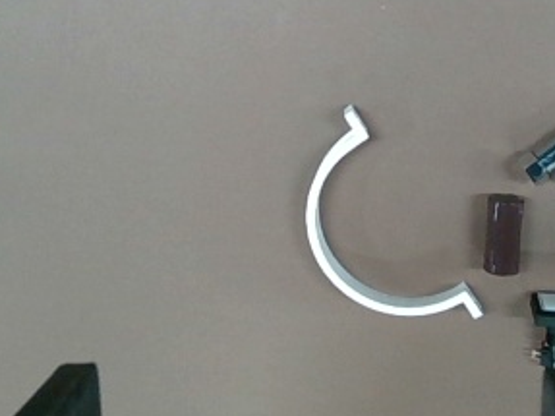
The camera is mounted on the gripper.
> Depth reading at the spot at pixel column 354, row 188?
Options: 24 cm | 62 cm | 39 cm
62 cm
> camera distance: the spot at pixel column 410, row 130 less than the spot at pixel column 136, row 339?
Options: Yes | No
Yes
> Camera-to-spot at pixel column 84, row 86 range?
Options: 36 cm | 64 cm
64 cm
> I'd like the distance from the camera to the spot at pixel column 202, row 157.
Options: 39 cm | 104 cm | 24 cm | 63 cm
63 cm
